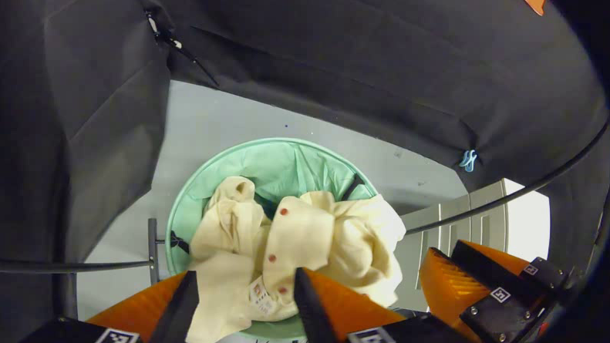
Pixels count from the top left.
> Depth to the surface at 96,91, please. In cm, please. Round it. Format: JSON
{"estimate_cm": 46}
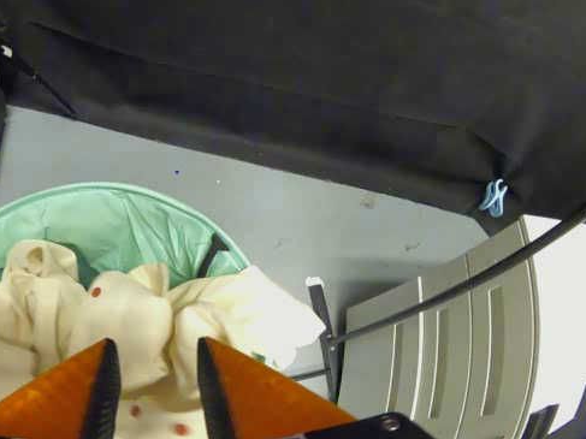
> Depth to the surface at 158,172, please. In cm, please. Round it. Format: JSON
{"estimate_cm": 92}
